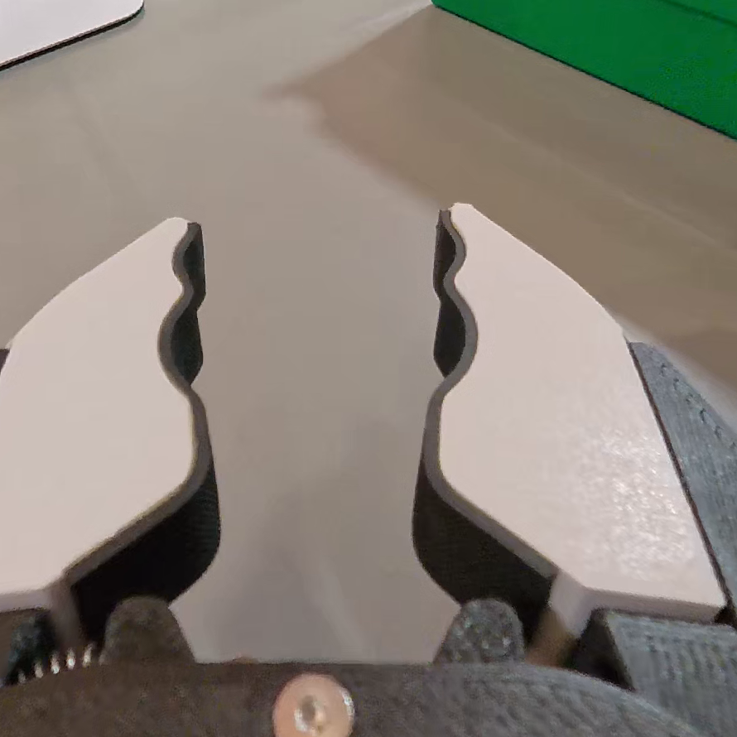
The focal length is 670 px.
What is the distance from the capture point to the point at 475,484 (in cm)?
7.6

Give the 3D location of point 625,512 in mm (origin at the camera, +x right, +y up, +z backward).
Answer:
(26, -14, -75)

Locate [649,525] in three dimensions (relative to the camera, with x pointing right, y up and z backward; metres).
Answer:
(0.028, -0.015, -0.074)

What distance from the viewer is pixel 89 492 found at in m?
0.073

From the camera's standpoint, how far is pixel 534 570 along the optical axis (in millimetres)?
69

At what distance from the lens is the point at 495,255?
0.358 feet

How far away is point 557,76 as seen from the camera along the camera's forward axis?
335 mm

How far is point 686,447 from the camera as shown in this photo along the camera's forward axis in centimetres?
8.1

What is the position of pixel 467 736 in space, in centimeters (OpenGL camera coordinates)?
(0.7, -2.6, -5.5)

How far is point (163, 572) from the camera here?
0.074 metres

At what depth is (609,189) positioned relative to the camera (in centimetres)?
28.5

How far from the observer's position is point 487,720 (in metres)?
0.055
